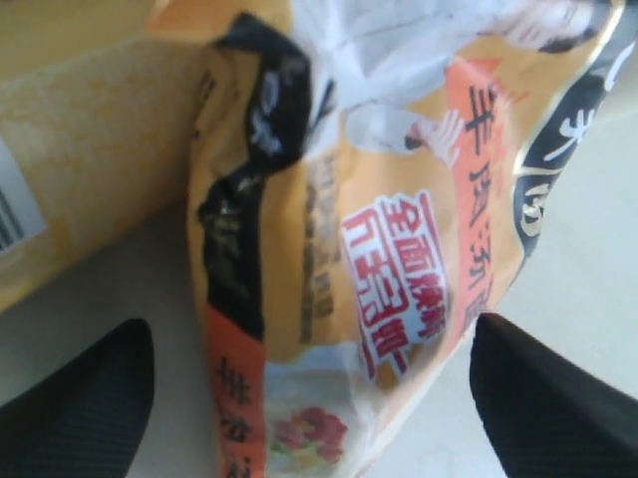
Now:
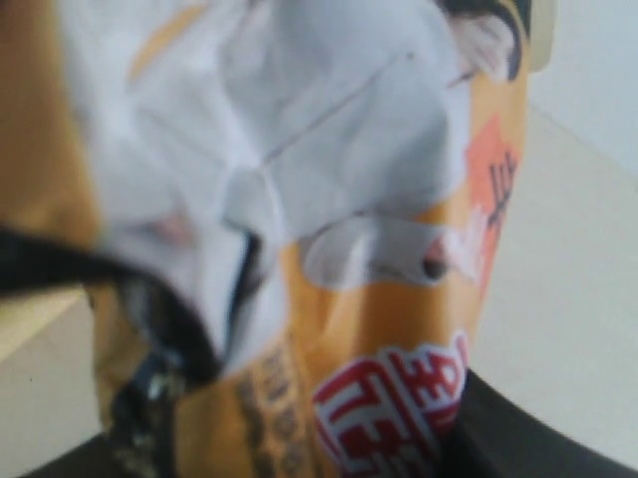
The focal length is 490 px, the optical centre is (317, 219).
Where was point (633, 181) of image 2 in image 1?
out of view
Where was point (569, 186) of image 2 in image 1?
out of view
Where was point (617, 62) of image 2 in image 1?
out of view
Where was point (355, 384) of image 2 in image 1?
moved
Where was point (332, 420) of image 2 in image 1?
moved
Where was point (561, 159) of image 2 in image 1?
out of view
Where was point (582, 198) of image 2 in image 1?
out of view
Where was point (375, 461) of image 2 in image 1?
on the gripper
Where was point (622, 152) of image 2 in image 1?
out of view
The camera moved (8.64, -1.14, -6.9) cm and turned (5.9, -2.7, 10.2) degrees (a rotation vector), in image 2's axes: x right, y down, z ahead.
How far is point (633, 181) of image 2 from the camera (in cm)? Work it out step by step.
Match in image 1: out of view, so can't triangulate
Depth ~ 58.3 cm
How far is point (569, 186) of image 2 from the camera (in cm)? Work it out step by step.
Match in image 1: out of view, so can't triangulate
Depth ~ 50.8 cm
